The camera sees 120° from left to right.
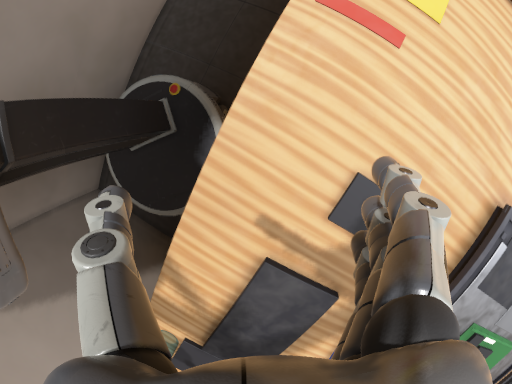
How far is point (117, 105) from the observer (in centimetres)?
58.9

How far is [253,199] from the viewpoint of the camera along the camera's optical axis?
0.400m

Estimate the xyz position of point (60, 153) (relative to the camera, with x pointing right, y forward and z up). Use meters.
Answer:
(-0.439, 0.423, 0.086)

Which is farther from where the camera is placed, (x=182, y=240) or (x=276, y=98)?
(x=182, y=240)

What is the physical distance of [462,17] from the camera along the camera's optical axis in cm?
23.8

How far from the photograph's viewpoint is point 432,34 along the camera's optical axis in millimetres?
266

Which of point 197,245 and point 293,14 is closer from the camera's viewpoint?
point 293,14

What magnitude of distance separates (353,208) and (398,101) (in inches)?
7.26

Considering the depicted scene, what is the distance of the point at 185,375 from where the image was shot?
30 millimetres

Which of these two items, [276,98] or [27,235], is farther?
[27,235]

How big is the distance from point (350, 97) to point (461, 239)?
0.349m

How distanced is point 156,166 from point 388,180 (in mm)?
958

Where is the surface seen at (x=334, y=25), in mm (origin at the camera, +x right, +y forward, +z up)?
(119, 297, 252)

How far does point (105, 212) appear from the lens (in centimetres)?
11.5

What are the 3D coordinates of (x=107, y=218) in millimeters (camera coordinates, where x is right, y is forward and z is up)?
(-77, 111, -14)

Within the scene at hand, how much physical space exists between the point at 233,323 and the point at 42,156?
0.535 m

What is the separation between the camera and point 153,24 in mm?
1004

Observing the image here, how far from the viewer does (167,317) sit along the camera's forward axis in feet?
1.745

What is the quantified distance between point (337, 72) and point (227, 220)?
300mm

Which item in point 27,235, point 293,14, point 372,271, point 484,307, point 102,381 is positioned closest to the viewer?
point 102,381

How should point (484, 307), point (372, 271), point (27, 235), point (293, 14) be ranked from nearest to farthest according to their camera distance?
point (372, 271), point (293, 14), point (484, 307), point (27, 235)

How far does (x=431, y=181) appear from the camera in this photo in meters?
0.338

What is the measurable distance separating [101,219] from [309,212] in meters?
0.326
